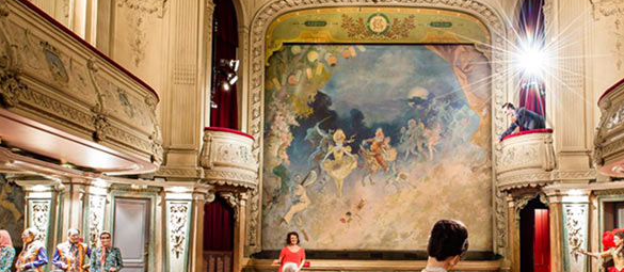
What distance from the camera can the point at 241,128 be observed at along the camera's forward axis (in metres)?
16.3

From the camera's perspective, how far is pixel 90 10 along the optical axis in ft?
38.8

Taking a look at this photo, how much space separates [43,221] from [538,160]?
908 centimetres

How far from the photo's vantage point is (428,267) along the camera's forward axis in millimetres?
2940

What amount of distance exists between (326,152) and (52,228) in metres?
7.33

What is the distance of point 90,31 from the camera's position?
11790 millimetres

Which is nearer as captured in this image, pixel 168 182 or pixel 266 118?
pixel 168 182

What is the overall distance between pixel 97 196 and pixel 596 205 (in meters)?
8.98

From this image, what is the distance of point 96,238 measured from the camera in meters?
11.5

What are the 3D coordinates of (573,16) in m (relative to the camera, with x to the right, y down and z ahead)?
(5.17, -2.37, 12.82)

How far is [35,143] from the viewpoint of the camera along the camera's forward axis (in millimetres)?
8153

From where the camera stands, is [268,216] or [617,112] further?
[268,216]

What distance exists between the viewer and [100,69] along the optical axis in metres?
8.18

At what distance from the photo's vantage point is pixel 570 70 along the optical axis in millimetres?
12762

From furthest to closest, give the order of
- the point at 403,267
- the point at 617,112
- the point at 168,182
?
the point at 403,267, the point at 168,182, the point at 617,112

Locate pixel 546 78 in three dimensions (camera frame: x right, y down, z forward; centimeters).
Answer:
(488, -120, 1348)

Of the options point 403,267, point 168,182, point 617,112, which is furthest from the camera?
point 403,267

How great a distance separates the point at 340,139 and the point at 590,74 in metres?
6.34

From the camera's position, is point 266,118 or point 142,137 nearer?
point 142,137

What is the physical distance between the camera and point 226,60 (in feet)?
51.5

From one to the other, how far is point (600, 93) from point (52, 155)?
955cm

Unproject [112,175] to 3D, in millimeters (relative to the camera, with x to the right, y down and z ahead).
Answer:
(-3482, 698, 11956)

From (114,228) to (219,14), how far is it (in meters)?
5.96
